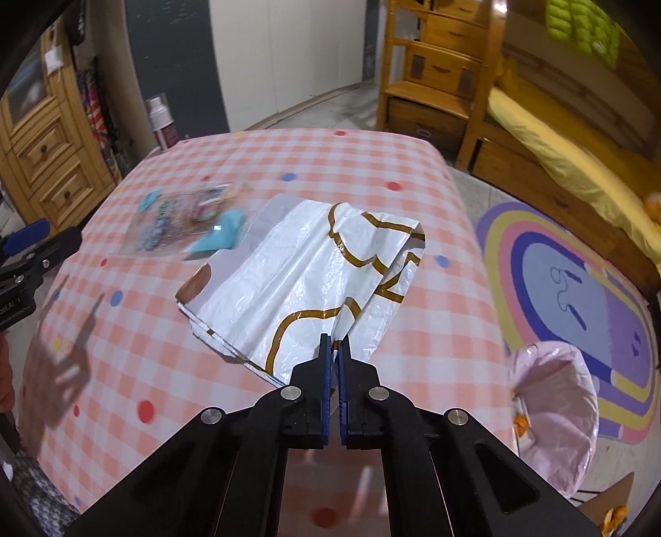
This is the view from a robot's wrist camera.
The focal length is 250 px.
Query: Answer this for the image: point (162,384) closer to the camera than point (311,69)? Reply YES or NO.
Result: YES
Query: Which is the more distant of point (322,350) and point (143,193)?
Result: Farther: point (143,193)
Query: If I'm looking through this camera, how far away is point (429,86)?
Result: Estimated at 1019 mm.
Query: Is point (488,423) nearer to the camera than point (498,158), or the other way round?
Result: It looks like point (488,423) is nearer.
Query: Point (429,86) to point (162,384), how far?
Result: Estimated: 1571 mm.
